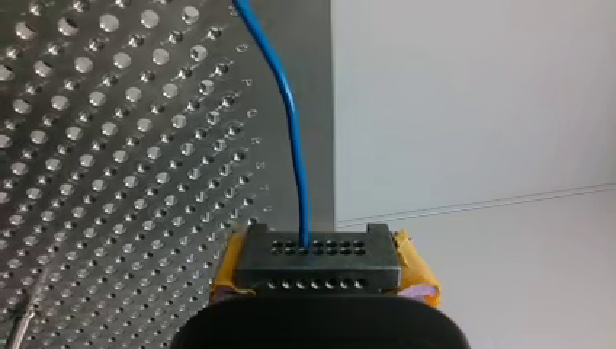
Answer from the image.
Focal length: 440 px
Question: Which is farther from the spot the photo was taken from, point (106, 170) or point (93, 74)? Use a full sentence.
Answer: Of point (106, 170) and point (93, 74), the one with the larger depth is point (106, 170).

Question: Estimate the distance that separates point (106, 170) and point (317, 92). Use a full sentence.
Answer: Point (106, 170) and point (317, 92) sit about 14.2 centimetres from each other.

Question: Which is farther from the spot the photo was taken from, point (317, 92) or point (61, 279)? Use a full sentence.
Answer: From the camera's viewpoint, the farther of point (317, 92) and point (61, 279) is point (61, 279).

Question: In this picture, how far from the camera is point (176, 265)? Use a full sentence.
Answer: Along the camera's viewing axis, point (176, 265) is 34.0 centimetres out.

